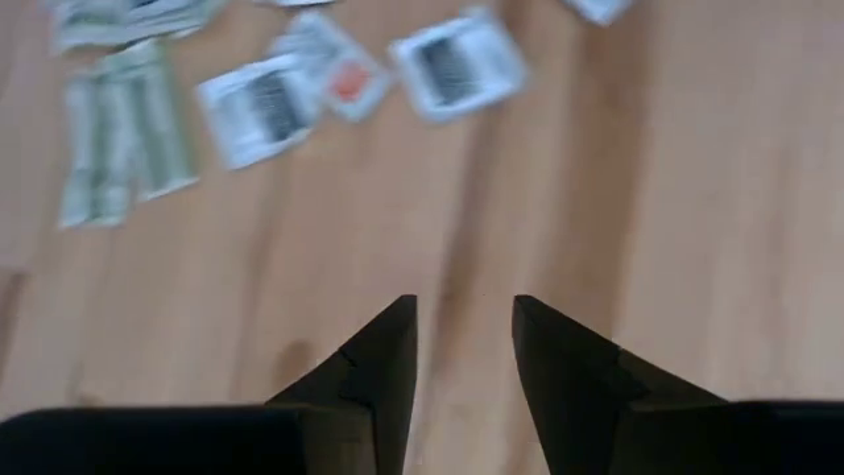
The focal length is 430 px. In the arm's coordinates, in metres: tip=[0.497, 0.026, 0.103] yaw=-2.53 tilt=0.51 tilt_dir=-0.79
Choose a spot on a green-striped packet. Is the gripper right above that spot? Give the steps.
Green-striped packet: pixel (136, 67)
Going straight down, the gripper lands at: (471, 303)
Error right in the picture ≈ -0.181 m
Error up in the picture ≈ 0.125 m
Picture right, in the arm's axes = (cos(yaw), sin(yaw)) = (cos(-2.53), sin(-2.53)) = (-0.819, -0.574)
Picture up, in the arm's axes = (-sin(yaw), cos(yaw)) = (0.574, -0.819)
Move = error right × picture right + error up × picture up = -0.181 × (-0.819, -0.574) + 0.125 × (0.574, -0.819) = (0.220, 0.002) m
Goal = tip + move = (0.497, 0.026) + (0.220, 0.002) = (0.717, 0.028) m
Length of the move = √(0.220² + 0.002²) = 0.220 m
Lined up (within 0.02 m)? 0.220 ≥ 0.02, so no
